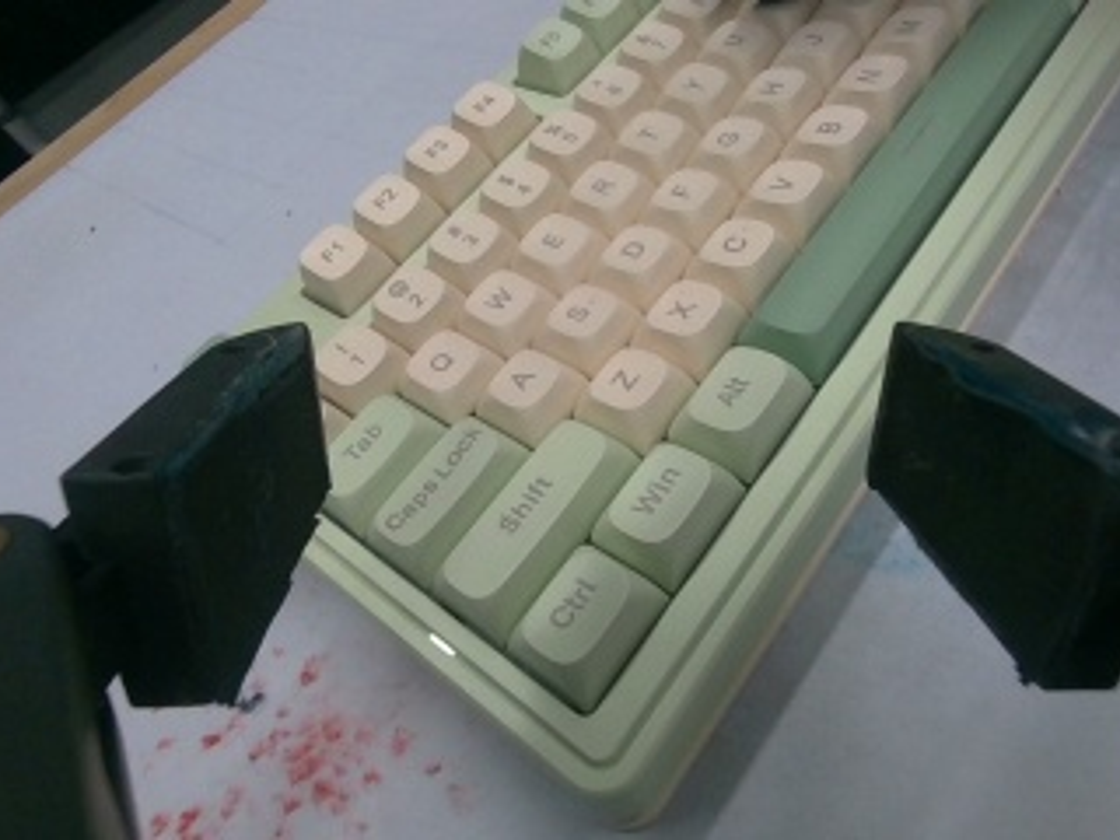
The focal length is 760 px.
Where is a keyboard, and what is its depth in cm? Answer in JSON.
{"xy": [736, 183], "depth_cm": 16.7}
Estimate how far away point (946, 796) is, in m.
0.115
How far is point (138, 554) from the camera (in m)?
0.071
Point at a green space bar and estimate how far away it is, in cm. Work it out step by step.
Location: (834, 281)
Edge pixels: (876, 151), (948, 202)
Apparent span = √((948 − 876)² + (202 − 151)²) = 88 px
True span ≈ 1.8 cm
Depth = focal length × true span ÷ apparent span = 760 × 1.8 ÷ 88 = 15.5 cm
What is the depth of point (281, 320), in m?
0.187
